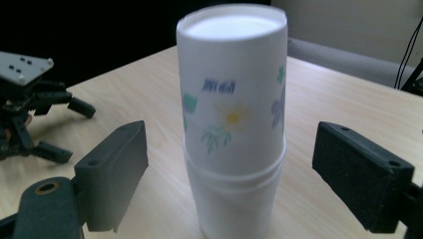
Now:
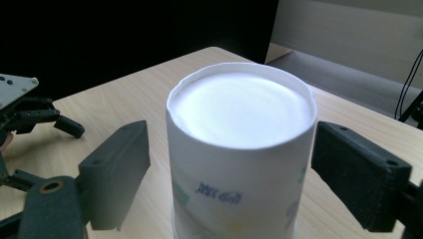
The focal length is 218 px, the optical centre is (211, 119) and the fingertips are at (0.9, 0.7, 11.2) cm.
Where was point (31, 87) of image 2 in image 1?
[47, 67]
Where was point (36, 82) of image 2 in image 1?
[51, 63]
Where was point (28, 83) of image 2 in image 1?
[45, 63]
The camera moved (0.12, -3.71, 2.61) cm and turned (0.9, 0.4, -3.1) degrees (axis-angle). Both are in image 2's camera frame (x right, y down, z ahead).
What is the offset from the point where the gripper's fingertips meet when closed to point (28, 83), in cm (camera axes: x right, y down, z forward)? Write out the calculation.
Match in image 1: (45, 63)
Lens distortion: small
Corrected for the turn = (45, 63) rotated by (-0.9, -0.4, 3.1) degrees = (46, 57)
Parallax in y = 57 - 83 = -26 px
Pixels from centre = 57 - 119 = -62 px
Depth = (focal length * move down - pixels from centre * move ahead) / parallax = (218 * (-3.71) - (-62) * 2.61) / (-26) = (-808.78 - (-161.82)) / (-26) = -646.96 / (-26) = 24.9 cm
Right of the camera ~ -21.1 cm
Down from the camera ~ -4.2 cm
From the fingertips = (right, down, depth) - fingertips = (-21.1, -4.2, 24.9) - (0.9, 0.7, 11.2) = (-22.0, -4.9, 13.7) cm
Would the fingertips close on that exact spot? no
